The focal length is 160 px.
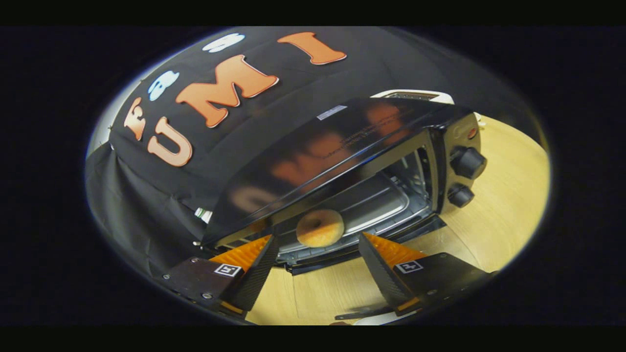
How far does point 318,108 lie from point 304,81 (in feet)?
0.495

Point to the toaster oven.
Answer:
(342, 166)

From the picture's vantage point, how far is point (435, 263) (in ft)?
0.218

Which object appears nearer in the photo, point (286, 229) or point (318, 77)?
point (286, 229)

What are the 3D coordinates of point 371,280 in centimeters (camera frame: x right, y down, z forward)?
(8.5, 17.5, 19.2)

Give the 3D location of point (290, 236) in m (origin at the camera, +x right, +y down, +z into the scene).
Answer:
(-0.047, 0.112, 0.270)

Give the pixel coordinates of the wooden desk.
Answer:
[503, 210]

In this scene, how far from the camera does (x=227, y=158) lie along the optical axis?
2.263 feet

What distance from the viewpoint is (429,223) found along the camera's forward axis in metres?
0.196

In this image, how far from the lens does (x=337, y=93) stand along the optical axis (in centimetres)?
56.3

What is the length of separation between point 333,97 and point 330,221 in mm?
592

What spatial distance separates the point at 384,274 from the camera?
79 mm

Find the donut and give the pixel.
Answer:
(320, 228)

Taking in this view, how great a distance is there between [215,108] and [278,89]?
0.927ft

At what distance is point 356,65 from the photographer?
0.471 meters

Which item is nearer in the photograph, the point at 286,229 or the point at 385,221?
the point at 385,221

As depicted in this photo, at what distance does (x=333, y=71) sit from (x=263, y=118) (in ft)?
1.219

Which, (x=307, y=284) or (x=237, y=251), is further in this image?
(x=307, y=284)

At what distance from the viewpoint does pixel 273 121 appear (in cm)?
61.4

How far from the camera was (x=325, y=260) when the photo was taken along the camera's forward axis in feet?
0.785
